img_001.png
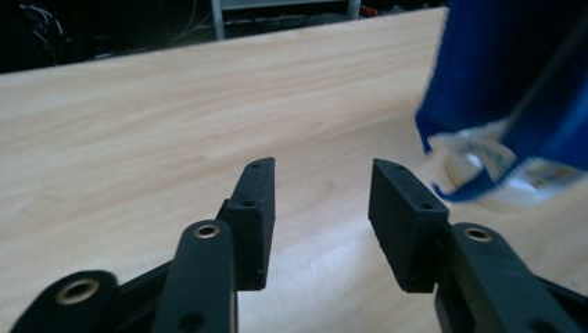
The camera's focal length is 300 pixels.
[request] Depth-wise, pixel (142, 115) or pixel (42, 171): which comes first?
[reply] pixel (42, 171)
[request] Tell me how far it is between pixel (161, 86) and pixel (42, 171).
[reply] 0.119 meters
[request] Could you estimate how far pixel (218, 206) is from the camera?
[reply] 0.192 meters
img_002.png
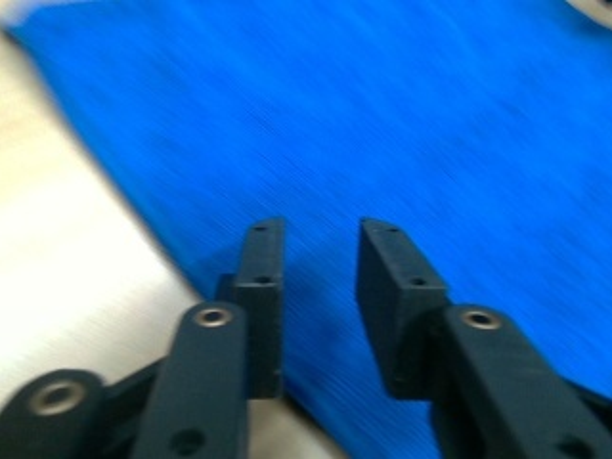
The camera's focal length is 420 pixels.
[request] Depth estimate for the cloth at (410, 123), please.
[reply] 0.194 meters
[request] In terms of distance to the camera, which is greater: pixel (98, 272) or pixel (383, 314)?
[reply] pixel (98, 272)
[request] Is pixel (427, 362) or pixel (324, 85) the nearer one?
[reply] pixel (427, 362)
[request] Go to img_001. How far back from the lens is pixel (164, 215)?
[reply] 0.186 meters
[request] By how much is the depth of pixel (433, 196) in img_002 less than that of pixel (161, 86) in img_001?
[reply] 0.102 meters
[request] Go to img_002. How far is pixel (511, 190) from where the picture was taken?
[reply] 0.188 meters
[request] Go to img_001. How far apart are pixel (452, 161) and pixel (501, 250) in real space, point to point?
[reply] 0.170 meters
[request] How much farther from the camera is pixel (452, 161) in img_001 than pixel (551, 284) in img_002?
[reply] 0.044 meters
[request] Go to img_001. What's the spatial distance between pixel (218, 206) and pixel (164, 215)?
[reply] 0.033 meters
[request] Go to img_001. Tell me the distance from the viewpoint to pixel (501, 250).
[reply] 0.061 meters
